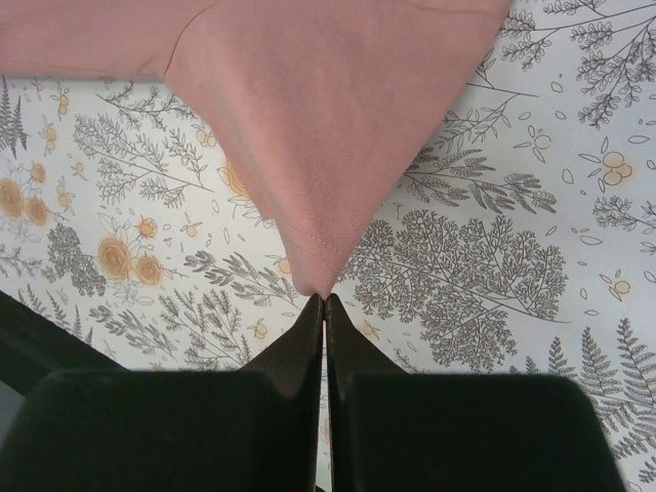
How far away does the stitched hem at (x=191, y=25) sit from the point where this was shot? 11 in.
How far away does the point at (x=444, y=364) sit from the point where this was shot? 11 in.
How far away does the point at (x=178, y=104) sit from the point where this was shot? 12 in.
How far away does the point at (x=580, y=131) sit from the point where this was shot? 9 in.
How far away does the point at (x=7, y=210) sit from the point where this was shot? 16 in.
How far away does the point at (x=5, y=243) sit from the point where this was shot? 17 in.
